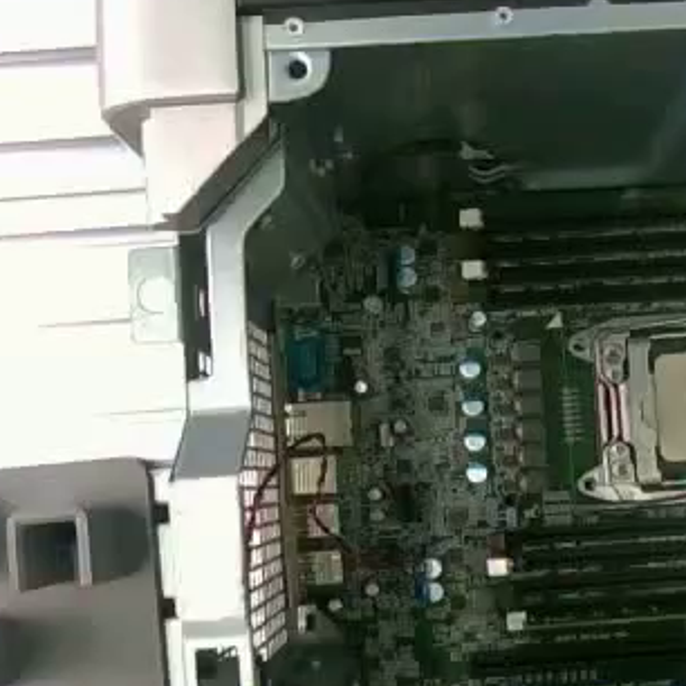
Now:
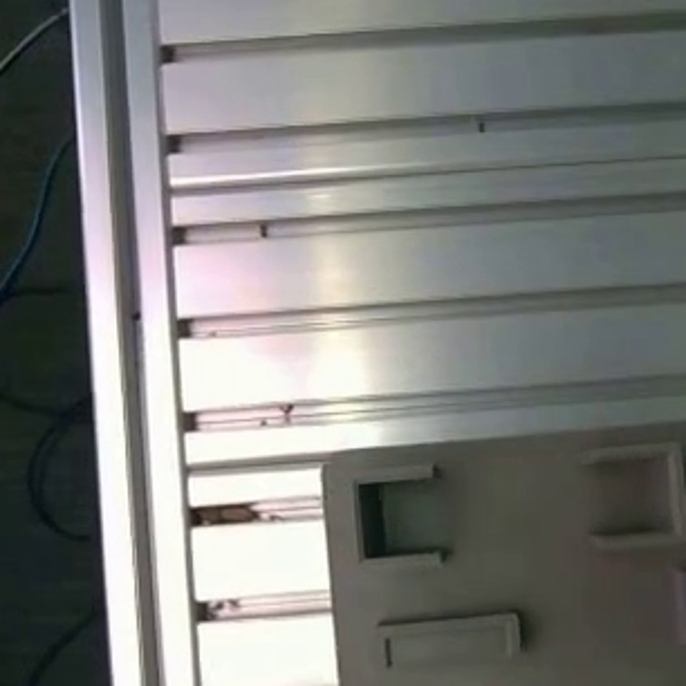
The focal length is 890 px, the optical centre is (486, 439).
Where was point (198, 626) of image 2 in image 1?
out of view
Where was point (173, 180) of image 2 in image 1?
out of view
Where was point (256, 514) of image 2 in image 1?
out of view
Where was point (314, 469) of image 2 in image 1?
out of view
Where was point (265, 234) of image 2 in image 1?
out of view
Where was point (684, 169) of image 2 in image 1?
[6, 216]
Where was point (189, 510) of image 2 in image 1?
out of view
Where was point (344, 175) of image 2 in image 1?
out of view
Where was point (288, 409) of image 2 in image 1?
out of view
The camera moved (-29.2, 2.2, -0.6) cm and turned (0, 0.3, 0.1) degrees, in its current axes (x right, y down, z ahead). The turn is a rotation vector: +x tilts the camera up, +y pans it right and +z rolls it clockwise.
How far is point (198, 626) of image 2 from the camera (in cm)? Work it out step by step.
Same point in image 1: out of view, so can't triangulate
Estimated depth ≈ 36.9 cm
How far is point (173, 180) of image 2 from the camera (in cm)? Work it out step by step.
Same point in image 1: out of view, so can't triangulate
Estimated depth ≈ 37.5 cm
